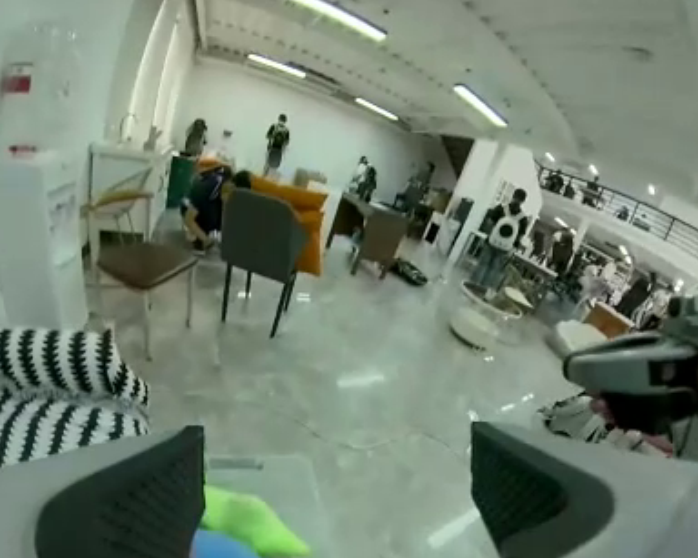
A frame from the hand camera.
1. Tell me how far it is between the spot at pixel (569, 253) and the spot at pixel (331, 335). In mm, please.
Close to 4682 mm.
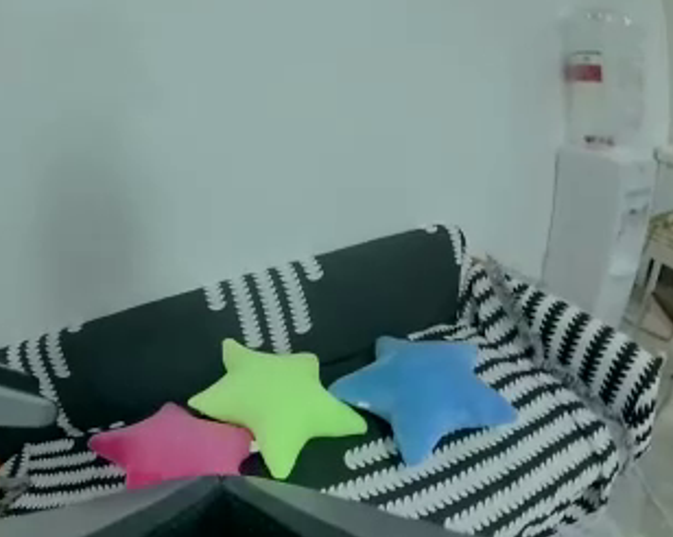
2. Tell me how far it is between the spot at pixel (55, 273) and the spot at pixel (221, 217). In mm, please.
Close to 456 mm.
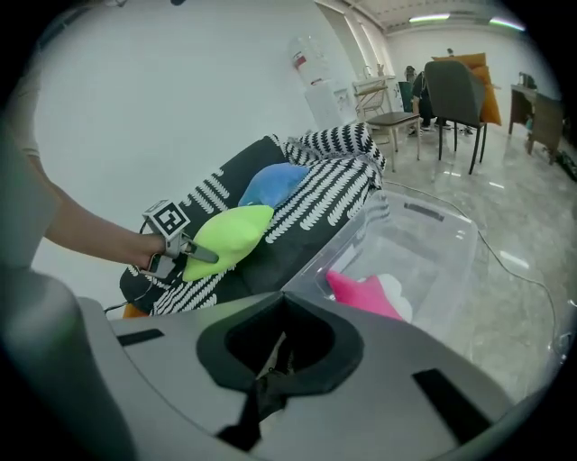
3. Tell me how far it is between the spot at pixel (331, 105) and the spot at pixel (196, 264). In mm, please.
Close to 1415 mm.
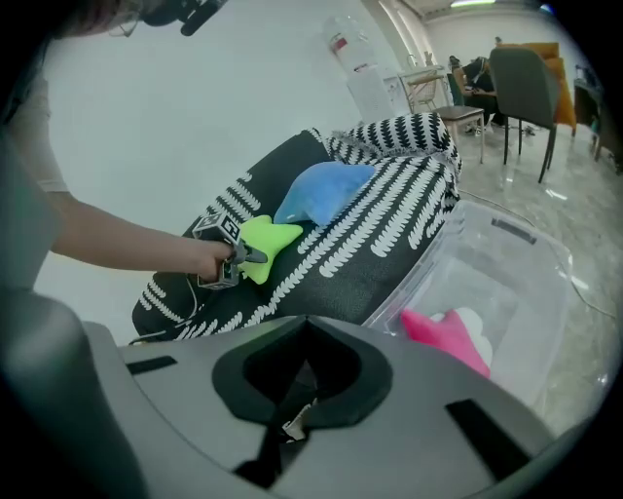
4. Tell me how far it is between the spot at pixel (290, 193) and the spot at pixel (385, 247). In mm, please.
Close to 337 mm.
